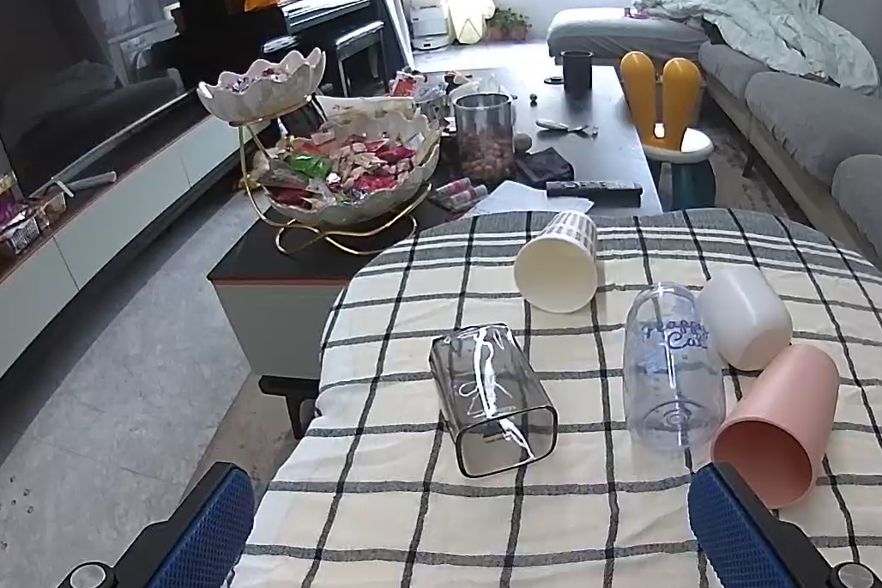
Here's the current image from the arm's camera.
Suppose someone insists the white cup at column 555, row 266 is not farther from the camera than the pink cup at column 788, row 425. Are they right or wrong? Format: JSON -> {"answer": "wrong"}
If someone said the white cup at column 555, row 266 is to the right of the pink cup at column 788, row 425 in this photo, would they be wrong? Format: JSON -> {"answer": "yes"}
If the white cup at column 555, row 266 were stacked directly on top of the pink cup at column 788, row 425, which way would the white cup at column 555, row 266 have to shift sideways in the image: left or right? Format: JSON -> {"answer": "right"}
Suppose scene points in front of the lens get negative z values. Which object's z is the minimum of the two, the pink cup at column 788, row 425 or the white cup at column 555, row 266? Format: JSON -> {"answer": "the white cup"}
